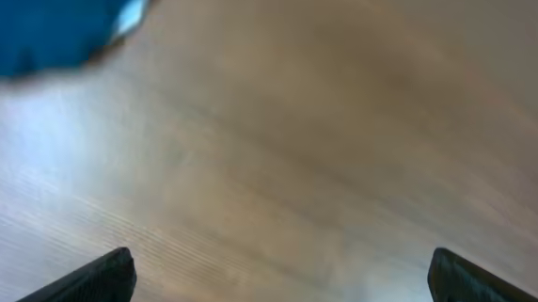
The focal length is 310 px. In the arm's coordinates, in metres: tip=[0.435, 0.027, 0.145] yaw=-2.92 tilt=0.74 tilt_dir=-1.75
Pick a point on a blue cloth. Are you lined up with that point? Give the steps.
Blue cloth: pixel (53, 23)
Going straight down, the gripper lands at: (216, 236)
Error right in the picture ≈ -0.125 m
Error up in the picture ≈ 0.146 m
Picture right, in the arm's axes = (cos(yaw), sin(yaw)) = (cos(-2.92), sin(-2.92)) = (-0.976, -0.220)
Picture up, in the arm's axes = (-sin(yaw), cos(yaw)) = (0.220, -0.976)
Move = error right × picture right + error up × picture up = -0.125 × (-0.976, -0.220) + 0.146 × (0.220, -0.976) = (0.154, -0.115) m
Goal = tip + move = (0.435, 0.027) + (0.154, -0.115) = (0.589, -0.088) m
Length of the move = √(0.154² + (-0.115)²) = 0.192 m
Lined up (within 0.02 m)? 0.192 ≥ 0.02, so no
